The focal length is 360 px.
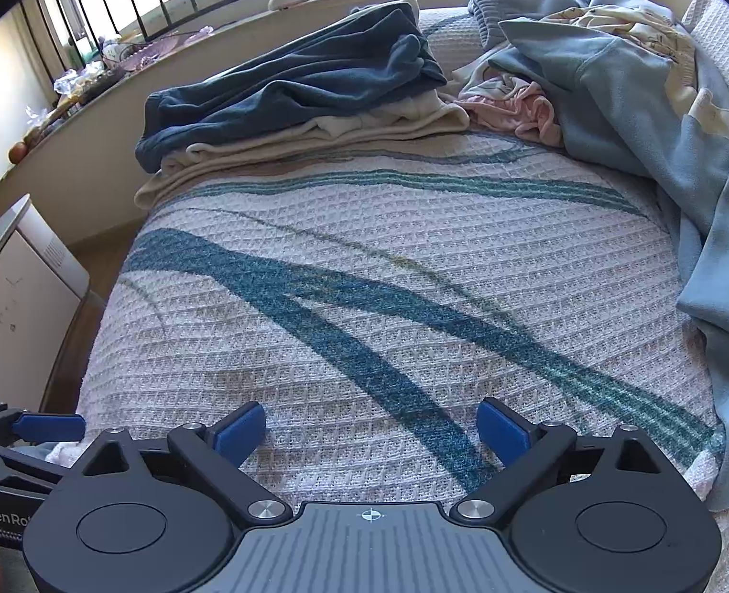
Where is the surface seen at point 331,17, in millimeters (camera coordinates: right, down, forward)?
(-70, -553, 543)

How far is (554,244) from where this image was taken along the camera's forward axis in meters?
0.186

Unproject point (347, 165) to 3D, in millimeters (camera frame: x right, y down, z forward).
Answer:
(-13, -100, 261)

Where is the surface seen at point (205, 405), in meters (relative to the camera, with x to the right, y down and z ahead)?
(-0.078, 0.052, 0.157)

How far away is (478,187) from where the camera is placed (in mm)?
226

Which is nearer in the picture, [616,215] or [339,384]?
[339,384]

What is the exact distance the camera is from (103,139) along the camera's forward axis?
73.7 cm

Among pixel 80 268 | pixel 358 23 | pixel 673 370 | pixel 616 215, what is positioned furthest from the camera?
pixel 80 268

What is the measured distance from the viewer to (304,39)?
303mm

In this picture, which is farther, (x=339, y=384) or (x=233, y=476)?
(x=339, y=384)

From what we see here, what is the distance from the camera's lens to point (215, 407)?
156mm

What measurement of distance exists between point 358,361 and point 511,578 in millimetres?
129

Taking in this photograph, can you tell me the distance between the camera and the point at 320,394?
0.155m

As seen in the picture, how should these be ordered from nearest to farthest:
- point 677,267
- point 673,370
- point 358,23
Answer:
1. point 673,370
2. point 677,267
3. point 358,23

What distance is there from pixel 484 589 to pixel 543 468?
0.037 metres

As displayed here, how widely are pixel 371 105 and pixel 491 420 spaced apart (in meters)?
0.264

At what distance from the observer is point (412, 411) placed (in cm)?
14.5

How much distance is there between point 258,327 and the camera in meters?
0.179

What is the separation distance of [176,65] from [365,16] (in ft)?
1.976

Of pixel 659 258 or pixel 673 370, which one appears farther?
pixel 659 258

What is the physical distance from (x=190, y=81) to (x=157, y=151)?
20.56 inches

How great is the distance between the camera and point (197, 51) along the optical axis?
589 mm

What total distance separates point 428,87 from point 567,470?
29.8 cm
